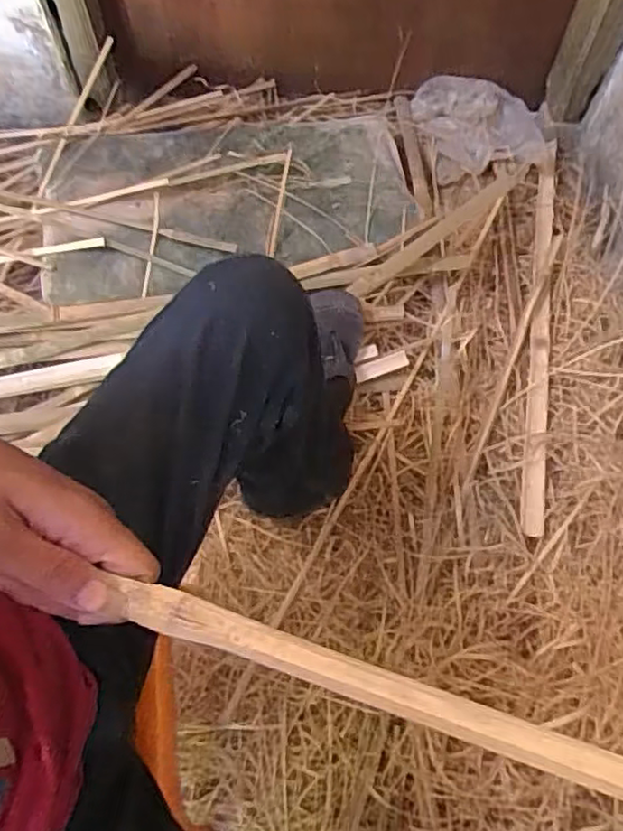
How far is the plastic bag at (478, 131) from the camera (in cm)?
122.1
